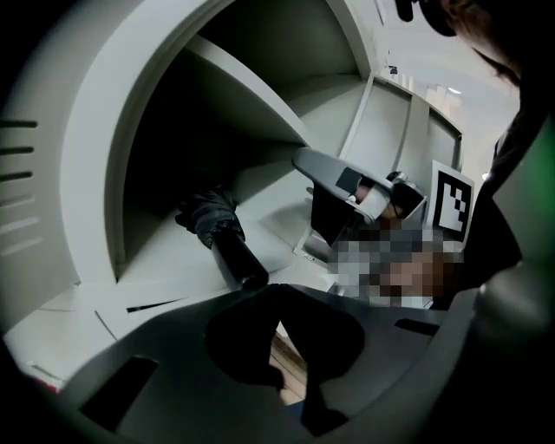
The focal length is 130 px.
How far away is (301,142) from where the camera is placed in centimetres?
21.8

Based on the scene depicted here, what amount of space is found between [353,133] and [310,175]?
0.15m

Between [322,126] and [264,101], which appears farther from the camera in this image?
[322,126]

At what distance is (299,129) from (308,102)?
0.585 feet

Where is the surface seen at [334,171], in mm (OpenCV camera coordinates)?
(51, -46, 108)

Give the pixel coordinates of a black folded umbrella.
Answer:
(218, 230)

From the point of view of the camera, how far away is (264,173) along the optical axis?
333 millimetres

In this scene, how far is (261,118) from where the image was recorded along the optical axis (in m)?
0.18

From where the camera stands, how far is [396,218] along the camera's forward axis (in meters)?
0.09

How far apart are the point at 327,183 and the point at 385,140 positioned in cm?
19.9

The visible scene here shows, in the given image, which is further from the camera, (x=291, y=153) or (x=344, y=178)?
(x=291, y=153)

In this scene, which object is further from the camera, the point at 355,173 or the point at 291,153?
the point at 291,153

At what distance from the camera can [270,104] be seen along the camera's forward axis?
0.13 meters

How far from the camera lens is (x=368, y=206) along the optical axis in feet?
0.34

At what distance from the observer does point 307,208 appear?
25.7 centimetres

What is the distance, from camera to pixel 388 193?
94 millimetres

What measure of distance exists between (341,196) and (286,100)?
1.261 ft

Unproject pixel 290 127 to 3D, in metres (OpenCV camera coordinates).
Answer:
(0.019, -0.142, 0.172)
